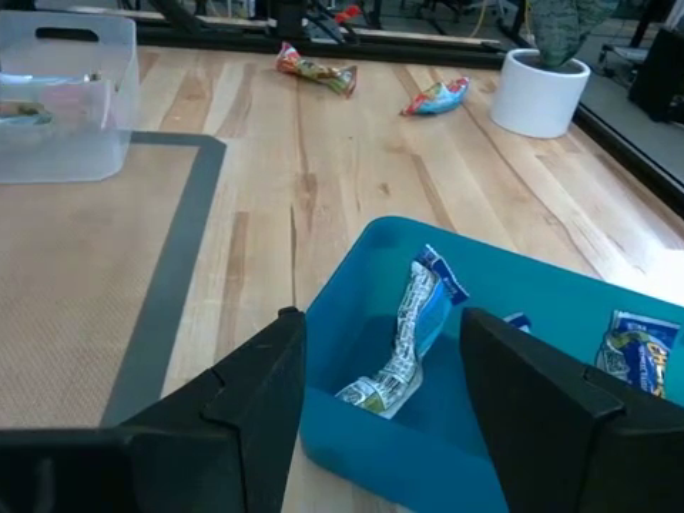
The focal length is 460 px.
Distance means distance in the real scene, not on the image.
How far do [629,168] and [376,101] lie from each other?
0.966 ft

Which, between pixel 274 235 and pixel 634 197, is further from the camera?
pixel 634 197

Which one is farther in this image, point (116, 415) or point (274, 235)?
point (274, 235)

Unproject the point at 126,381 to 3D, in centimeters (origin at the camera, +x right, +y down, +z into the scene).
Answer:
(-11.2, 6.5, 24.1)

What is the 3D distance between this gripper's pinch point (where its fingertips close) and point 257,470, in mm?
50

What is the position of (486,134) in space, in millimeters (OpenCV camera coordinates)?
(167, -140, 531)

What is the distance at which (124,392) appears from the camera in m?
0.236

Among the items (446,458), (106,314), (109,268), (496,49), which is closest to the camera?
(446,458)

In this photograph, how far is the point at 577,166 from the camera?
0.490 m

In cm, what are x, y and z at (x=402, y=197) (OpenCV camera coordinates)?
(5.3, -5.2, 40.6)

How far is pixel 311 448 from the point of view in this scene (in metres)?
0.209

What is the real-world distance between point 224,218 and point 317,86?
1.018 feet

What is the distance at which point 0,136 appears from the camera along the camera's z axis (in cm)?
33.0

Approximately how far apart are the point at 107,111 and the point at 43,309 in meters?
0.157

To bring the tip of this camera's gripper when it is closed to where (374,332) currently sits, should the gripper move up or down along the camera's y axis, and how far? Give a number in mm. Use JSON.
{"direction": "down", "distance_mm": 28}

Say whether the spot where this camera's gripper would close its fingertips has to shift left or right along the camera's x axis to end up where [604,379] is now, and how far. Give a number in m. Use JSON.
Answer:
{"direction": "right", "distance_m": 0.028}

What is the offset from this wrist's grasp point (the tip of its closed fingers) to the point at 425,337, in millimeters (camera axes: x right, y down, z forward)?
(31, 23, 130)

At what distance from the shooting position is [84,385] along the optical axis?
23.7cm

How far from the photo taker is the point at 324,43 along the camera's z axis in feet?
2.231

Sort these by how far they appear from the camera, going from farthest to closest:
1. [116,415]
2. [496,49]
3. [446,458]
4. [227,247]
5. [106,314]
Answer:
1. [496,49]
2. [227,247]
3. [106,314]
4. [116,415]
5. [446,458]

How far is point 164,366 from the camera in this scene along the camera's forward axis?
0.250 meters

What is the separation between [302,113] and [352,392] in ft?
1.286

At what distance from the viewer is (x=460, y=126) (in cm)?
54.3

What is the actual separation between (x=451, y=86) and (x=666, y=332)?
1.453 ft

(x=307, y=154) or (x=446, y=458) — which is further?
(x=307, y=154)

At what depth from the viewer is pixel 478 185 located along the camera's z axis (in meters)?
0.434

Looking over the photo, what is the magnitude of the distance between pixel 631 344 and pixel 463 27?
5197 millimetres
